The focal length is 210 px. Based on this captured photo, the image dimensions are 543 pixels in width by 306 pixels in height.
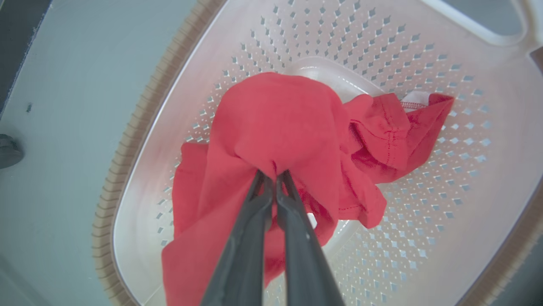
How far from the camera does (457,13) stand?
4.65 inches

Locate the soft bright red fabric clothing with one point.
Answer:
(280,114)

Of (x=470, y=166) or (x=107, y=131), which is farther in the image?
(x=107, y=131)

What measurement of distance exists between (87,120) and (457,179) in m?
0.473

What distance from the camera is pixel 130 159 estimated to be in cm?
15.2

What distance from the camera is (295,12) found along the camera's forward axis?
6.62 inches

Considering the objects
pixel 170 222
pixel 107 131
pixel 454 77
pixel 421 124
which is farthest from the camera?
pixel 107 131

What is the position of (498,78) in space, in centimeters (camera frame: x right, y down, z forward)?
(15.2, -5.8, 13.0)

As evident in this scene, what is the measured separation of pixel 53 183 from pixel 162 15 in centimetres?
32.6

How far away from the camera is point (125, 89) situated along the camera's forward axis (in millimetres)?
302

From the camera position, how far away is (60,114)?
0.312 m

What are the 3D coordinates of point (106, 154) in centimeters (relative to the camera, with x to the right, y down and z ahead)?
(-26.1, -1.4, 31.4)

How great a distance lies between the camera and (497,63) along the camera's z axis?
0.408 ft

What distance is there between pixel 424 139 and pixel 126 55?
0.400 metres

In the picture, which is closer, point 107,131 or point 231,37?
point 231,37

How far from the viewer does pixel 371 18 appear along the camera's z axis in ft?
0.495

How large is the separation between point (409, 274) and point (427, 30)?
7.31 inches

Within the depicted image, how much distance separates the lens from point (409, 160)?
189 millimetres
